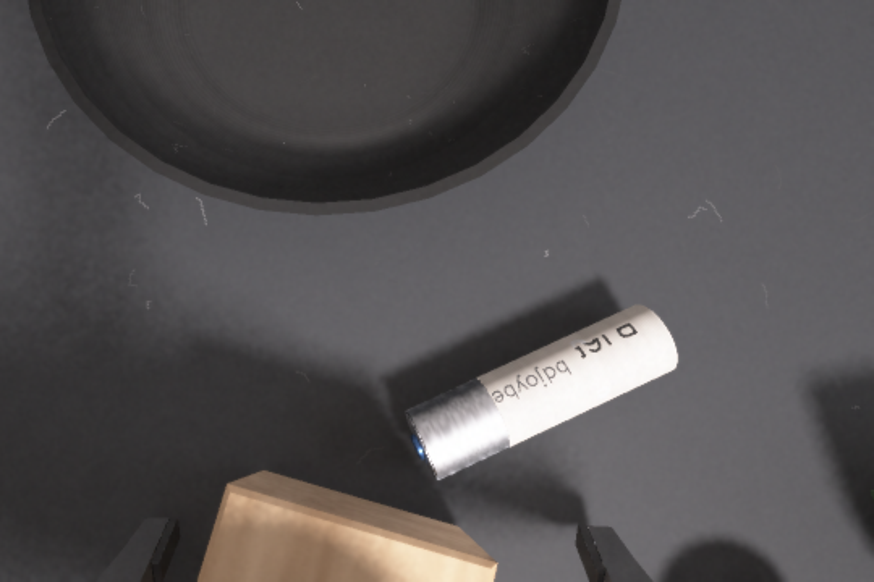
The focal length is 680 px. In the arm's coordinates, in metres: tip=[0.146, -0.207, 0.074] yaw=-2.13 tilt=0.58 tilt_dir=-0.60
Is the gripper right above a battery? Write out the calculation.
Battery: at (541, 390)
Going straight down, the gripper lands at: (375, 527)
Error right in the image: about 0.038 m
Error up in the image: about 0.033 m
Image right, in the arm's axes = (cos(yaw), sin(yaw)) = (cos(-2.13), sin(-2.13)) = (-0.531, -0.848)
Image up, in the arm's axes = (-sin(yaw), cos(yaw)) = (0.848, -0.531)
Move = error right * image right + error up * image up = 0.038 * (-0.531, -0.848) + 0.033 * (0.848, -0.531) = (0.008, -0.050) m
Goal = tip + move = (0.146, -0.207) + (0.008, -0.050) = (0.154, -0.257) m
Length of the move = sqrt(0.008^2 + (-0.050)^2) = 0.051 m
Lined up (within 0.02 m)? 0.051 >= 0.02, so no
